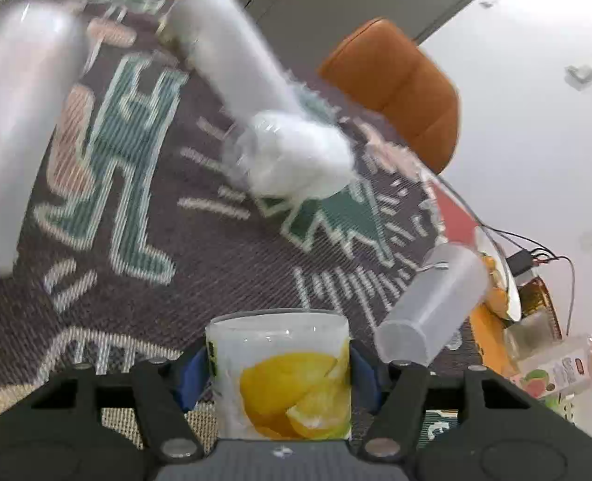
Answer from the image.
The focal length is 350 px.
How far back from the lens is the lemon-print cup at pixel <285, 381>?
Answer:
Roughly 0.107m.
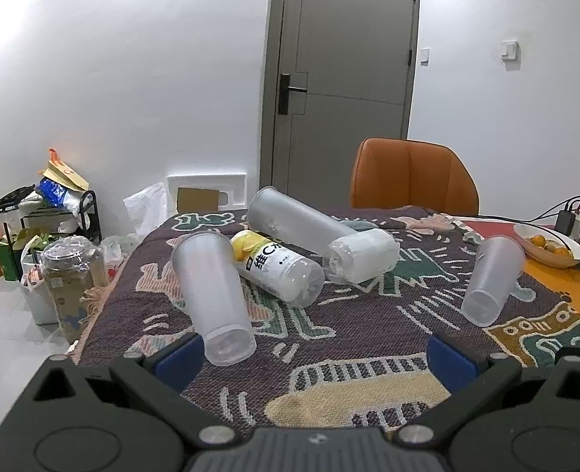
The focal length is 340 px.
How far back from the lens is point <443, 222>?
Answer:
Roughly 0.730m.
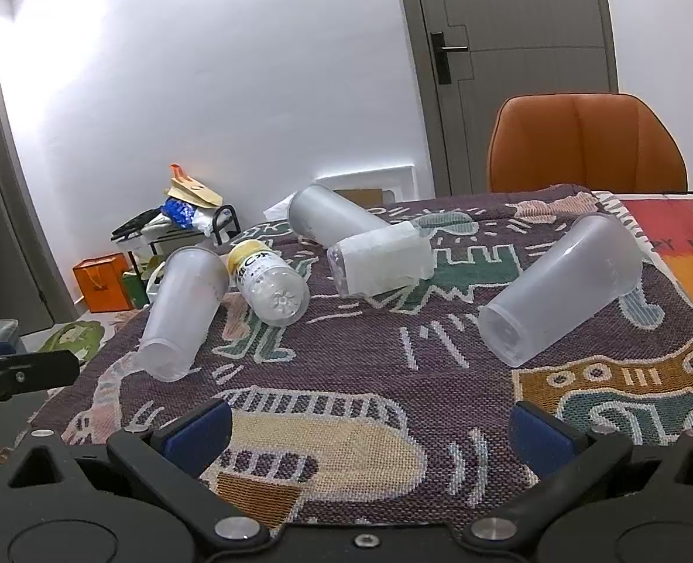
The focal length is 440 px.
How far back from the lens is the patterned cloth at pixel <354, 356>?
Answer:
Roughly 0.391m.
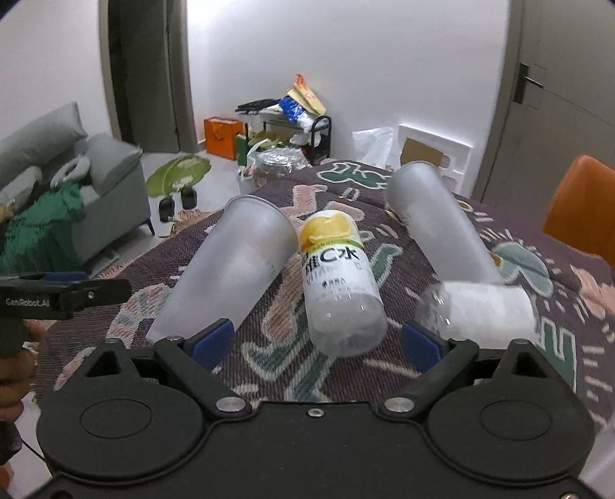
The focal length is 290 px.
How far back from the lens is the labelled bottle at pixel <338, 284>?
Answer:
Roughly 0.216m.
